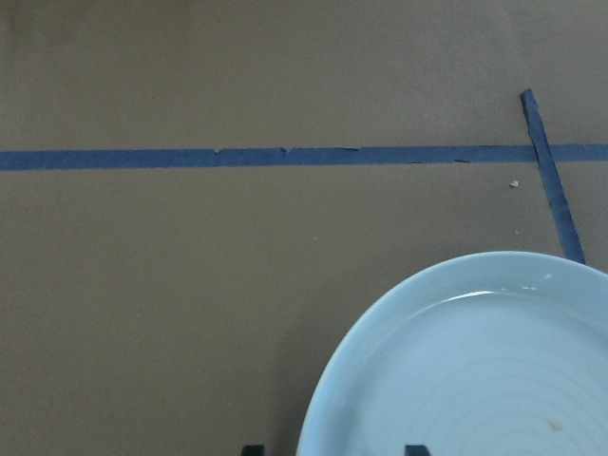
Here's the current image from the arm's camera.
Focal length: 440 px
> What's the depth to pixel (341, 150) (millimetres)?
That's 218 mm.
> I'd like the distance from the camera to pixel (80, 38). Measure in millimetres.
About 225 mm from the camera.
> Is distance camera to pixel (125, 307) smaller than 100 mm? Write 1 for yes and 0 for no.
0
> Which is the more faraway one, pixel (210, 307) or pixel (291, 148)?
Pixel (291, 148), I'd say.
